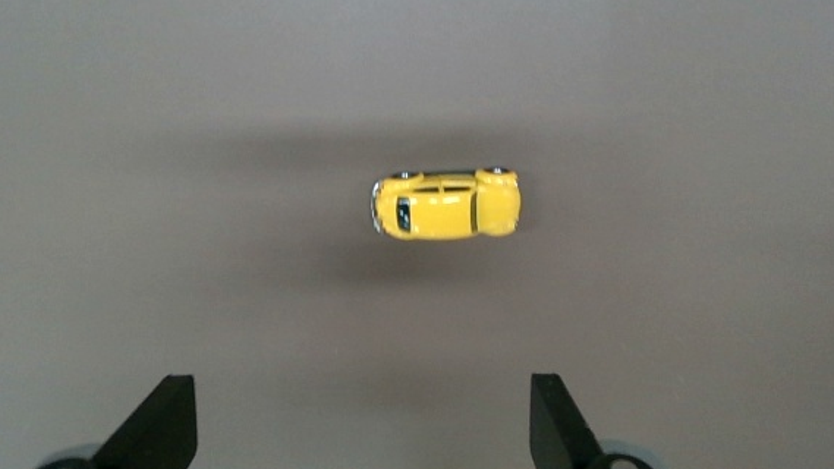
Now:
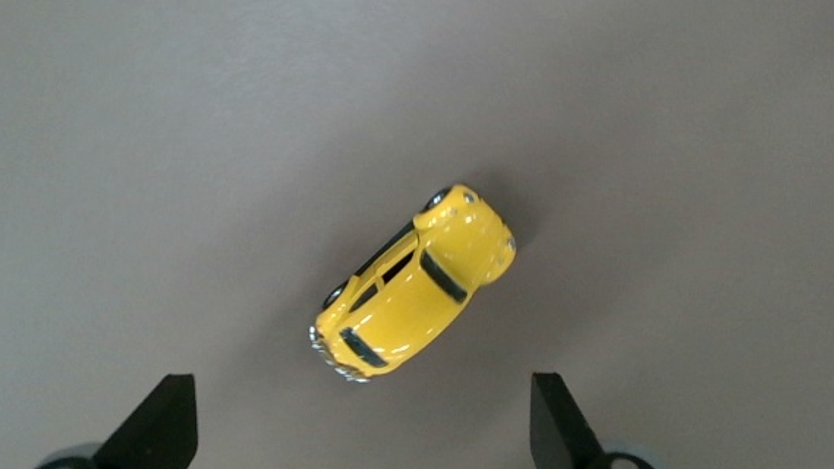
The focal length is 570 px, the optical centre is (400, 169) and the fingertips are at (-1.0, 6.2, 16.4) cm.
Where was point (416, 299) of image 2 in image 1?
[454, 213]
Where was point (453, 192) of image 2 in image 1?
[510, 174]
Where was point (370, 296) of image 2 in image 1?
[431, 191]
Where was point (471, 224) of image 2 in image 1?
[504, 197]
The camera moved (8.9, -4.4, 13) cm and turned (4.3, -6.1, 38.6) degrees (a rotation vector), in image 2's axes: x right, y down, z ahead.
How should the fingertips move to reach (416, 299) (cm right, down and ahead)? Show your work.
Match in image 1: (454, 213)
Lens distortion: small
Without the rotation = (454, 213) rotated by (-4.3, 6.1, -38.6) degrees = (542, 190)
Parallax in x = 542 - 416 = 126 px
Pixels from centre = 542 - 400 = 142 px
Depth = (focal length × move right - pixels from centre × move ahead) / parallax = (570 × 8.9 - 142 × 13) / 126 = (5073 - 1846) / 126 = 3227 / 126 = 25.6 cm
Right of the camera = (x - centre x) × depth / focal length = (416 - 400) × 25.6 / 570 = 0.7 cm
Down from the camera = (y - centre y) × depth / focal length = (299 - 169) × 25.6 / 570 = 5.8 cm
From the fingertips = (right, down, depth) - fingertips = (0.7, 5.8, 25.6) - (-1.0, 6.2, 16.4) = (1.7, -0.4, 9.2) cm
Between the fingers? no
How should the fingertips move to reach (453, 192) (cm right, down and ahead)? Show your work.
Match in image 1: (510, 174)
Lens distortion: small
Without the rotation = (510, 174) rotated by (-4.3, 6.1, -38.6) degrees = (562, 123)
Parallax in x = 562 - 453 = 109 px
Pixels from centre = 562 - 400 = 162 px
Depth = (focal length × move right - pixels from centre × move ahead) / parallax = (570 × 8.9 - 162 × 13) / 109 = (5073 - 2106) / 109 = 2967 / 109 = 27.2 cm
Right of the camera = (x - centre x) × depth / focal length = (453 - 400) × 27.2 / 570 = 2.5 cm
Down from the camera = (y - centre y) × depth / focal length = (192 - 169) × 27.2 / 570 = 1.1 cm
From the fingertips = (right, down, depth) - fingertips = (2.5, 1.1, 27.2) - (-1.0, 6.2, 16.4) = (3.5, -5.1, 10.8) cm
Between the fingers? no
